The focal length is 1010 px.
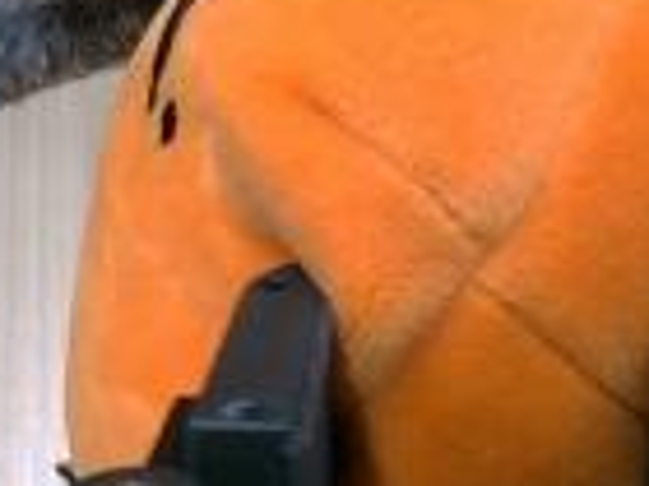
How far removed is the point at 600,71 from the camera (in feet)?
0.279

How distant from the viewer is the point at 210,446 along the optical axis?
2.77 inches

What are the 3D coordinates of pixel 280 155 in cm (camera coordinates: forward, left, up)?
(9.0, 0.4, 0.8)

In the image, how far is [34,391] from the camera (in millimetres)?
214

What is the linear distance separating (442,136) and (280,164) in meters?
0.015

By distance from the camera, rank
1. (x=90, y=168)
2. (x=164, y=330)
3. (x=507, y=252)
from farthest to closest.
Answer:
(x=90, y=168)
(x=164, y=330)
(x=507, y=252)

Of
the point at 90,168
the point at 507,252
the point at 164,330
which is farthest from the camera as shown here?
the point at 90,168

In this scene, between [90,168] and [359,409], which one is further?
[90,168]

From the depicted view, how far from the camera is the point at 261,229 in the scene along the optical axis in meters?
0.095

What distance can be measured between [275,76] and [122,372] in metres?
0.038

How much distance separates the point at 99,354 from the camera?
11.5 centimetres

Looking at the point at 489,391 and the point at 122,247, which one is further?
the point at 122,247

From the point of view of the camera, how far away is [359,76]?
0.090m

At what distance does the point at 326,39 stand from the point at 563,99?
0.022 meters

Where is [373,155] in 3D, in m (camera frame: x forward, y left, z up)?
(0.087, -0.004, 0.008)

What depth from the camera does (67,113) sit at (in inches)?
10.68

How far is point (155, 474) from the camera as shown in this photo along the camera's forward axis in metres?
0.071

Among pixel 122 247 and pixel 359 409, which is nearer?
pixel 359 409

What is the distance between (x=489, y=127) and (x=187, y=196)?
32 millimetres

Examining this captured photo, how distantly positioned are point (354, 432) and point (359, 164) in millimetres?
23

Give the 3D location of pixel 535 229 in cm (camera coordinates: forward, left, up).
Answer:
(8.3, -1.8, 0.1)

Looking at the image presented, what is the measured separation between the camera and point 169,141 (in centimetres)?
10.4

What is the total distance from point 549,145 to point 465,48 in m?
0.012
